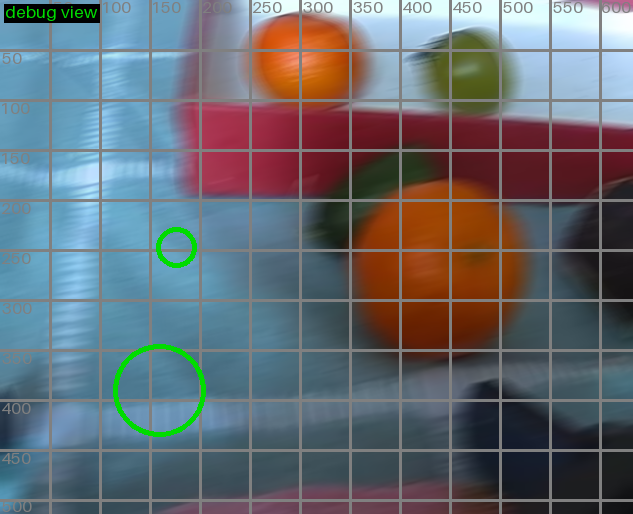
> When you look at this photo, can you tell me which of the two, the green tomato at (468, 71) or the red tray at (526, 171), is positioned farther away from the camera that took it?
the green tomato
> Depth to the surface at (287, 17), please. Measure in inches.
approx. 10.1 inches
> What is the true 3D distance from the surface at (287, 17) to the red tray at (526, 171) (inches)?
approx. 4.3 inches
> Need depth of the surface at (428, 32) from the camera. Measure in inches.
approx. 13.5 inches
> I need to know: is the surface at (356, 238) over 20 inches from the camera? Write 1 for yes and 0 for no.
0
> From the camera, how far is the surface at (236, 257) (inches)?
approx. 7.8 inches
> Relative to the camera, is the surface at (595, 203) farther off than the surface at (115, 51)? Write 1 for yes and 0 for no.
0
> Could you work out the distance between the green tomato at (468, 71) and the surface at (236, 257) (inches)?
approx. 4.9 inches
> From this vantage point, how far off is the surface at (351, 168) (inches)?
approx. 8.5 inches
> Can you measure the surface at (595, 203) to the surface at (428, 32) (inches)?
approx. 7.5 inches
